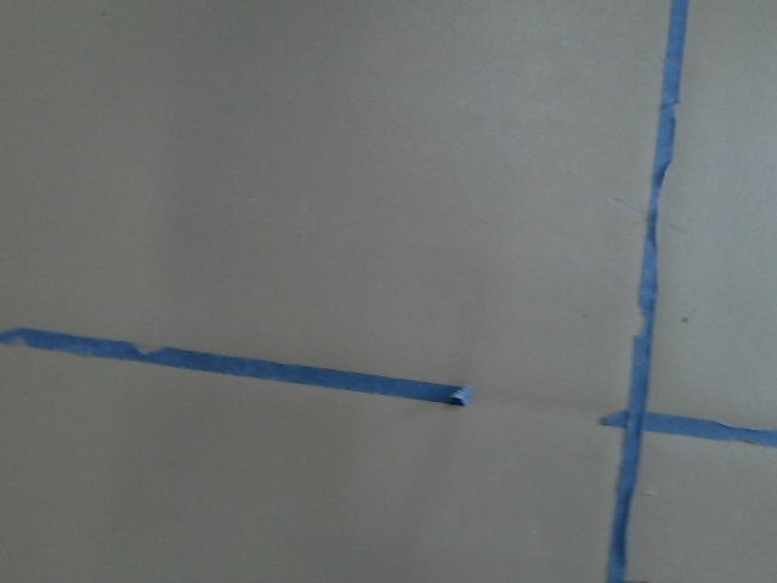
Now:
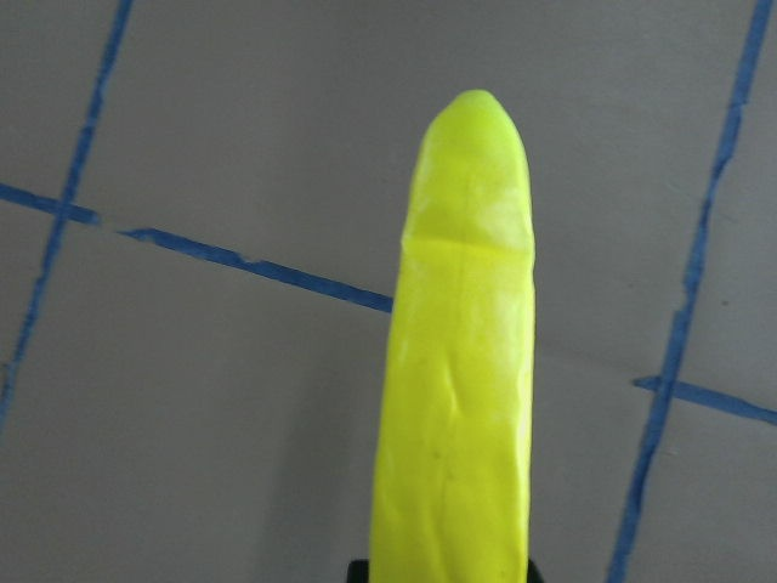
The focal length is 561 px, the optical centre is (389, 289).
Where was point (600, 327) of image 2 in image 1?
[558, 367]
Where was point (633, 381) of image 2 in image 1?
[600, 421]
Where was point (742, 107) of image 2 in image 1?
[674, 107]
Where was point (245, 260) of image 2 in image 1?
[142, 350]
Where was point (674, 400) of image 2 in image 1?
[645, 434]
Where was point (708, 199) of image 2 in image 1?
[653, 210]
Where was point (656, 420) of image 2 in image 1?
[631, 460]
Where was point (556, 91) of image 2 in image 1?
[475, 110]
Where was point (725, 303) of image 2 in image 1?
[684, 321]
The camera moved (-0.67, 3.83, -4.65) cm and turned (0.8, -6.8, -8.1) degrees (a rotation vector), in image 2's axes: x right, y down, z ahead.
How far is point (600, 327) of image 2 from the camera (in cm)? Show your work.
Match in image 1: (558, 367)
Lens distortion: small
With the camera's turn undone = (558, 367) rotated by (-0.8, 6.8, 8.1) degrees = (620, 407)
Parallax in y = 407 - 327 = 80 px
Pixels from centre = 407 - 289 = 118 px
Depth = (focal length * move down - pixels from centre * move ahead) / parallax = (561 * 3.83 - 118 * (-4.65)) / 80 = (2148.63 - (-548.7)) / 80 = 2697.33 / 80 = 33.7 cm
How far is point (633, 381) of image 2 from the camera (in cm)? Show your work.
Match in image 1: (600, 421)
Lens distortion: small
With the camera's turn undone = (600, 421) rotated by (-0.8, 6.8, 8.1) degrees = (658, 471)
Parallax in y = 471 - 381 = 90 px
Pixels from centre = 471 - 289 = 182 px
Depth = (focal length * move down - pixels from centre * move ahead) / parallax = (561 * 3.83 - 182 * (-4.65)) / 90 = (2148.63 - (-846.3)) / 90 = 2994.93 / 90 = 33.3 cm
